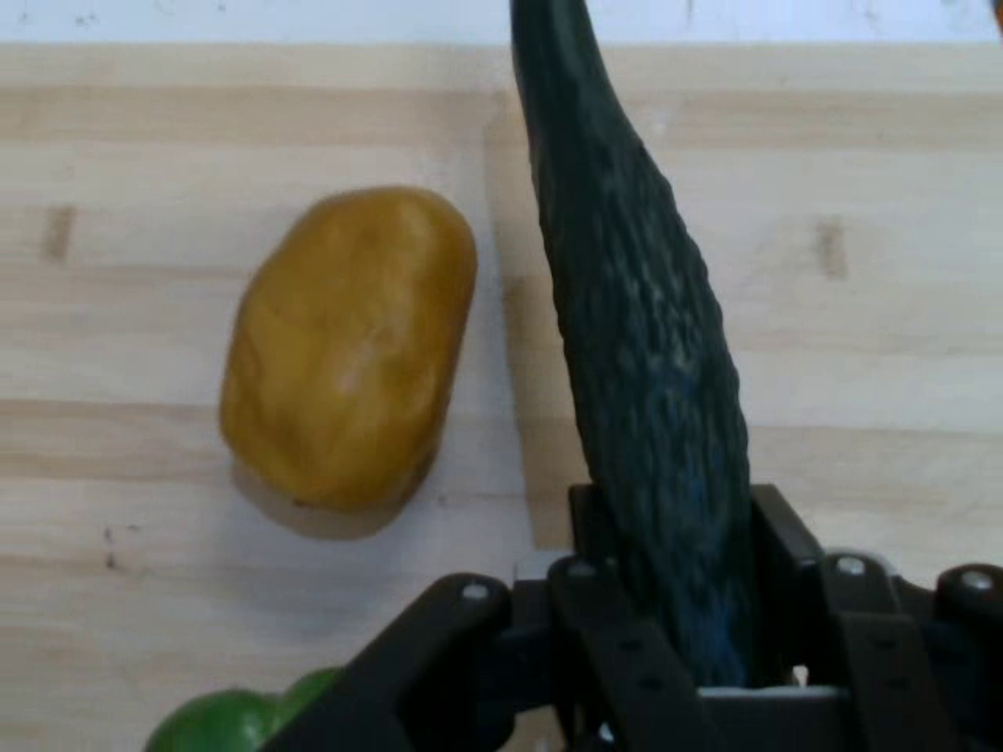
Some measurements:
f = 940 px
Prompt: If the arm on the image's right takes whichever of the two is further right, which does it take, the brown potato or the long dark green cucumber?
A: the brown potato
B: the long dark green cucumber
Response: B: the long dark green cucumber

Prompt: Suppose a sheet of paper hides the photo's right half. Would most of the brown potato be hidden?
A: yes
B: no
Response: B: no

